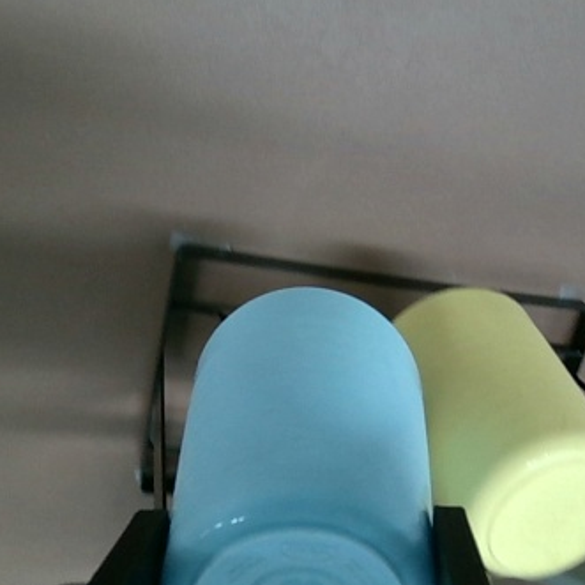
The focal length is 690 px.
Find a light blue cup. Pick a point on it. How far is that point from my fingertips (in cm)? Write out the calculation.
Where the fingertips would meet: at (301, 538), depth ≈ 16.4 cm
Light blue cup: at (297, 577), depth ≈ 13.0 cm
Ahead = object depth − fingertip depth = 13.0 − 16.4 = -3.4 cm
Right of the fingertips ≈ 0.1 cm
Down from the fingertips ≈ -0.6 cm
Total distance = √(ahead² + right² + down²) = √((-3.4)² + 0.1² + (-0.6)²) = 3.5 cm
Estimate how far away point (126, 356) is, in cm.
33.2
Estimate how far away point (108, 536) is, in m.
0.368
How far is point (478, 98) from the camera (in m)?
0.328
